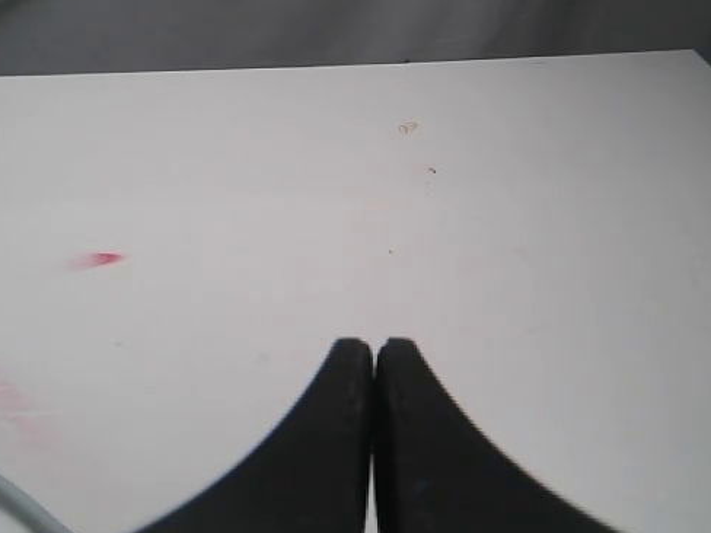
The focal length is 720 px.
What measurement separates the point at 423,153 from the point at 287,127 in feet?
0.38

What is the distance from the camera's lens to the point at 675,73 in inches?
24.26

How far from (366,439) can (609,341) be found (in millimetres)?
302

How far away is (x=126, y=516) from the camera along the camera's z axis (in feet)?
0.99

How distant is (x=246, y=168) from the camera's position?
1.704ft

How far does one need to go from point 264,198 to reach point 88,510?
0.24 meters

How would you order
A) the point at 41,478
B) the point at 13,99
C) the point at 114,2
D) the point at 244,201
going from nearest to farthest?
the point at 41,478 → the point at 244,201 → the point at 13,99 → the point at 114,2

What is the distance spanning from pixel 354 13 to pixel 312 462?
92.8 cm

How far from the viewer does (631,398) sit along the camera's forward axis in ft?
1.11

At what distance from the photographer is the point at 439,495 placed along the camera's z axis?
0.07m

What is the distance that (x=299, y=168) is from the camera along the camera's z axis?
516 millimetres

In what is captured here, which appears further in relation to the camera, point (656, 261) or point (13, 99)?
point (13, 99)

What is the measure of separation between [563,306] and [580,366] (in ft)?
0.14

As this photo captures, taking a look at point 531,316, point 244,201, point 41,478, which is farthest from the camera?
point 244,201

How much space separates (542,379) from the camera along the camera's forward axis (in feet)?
1.15

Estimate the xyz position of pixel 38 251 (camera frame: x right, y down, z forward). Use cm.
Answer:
(-19.5, -1.0, 44.7)

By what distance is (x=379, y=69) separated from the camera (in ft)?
2.14

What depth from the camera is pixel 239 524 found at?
6.4 cm

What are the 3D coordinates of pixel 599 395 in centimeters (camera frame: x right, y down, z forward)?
(11.5, 6.0, 34.2)

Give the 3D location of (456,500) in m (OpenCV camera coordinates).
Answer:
(0.010, 0.022, 0.070)

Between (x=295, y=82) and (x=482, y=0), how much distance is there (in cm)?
41.3

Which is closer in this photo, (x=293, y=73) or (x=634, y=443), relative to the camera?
(x=634, y=443)
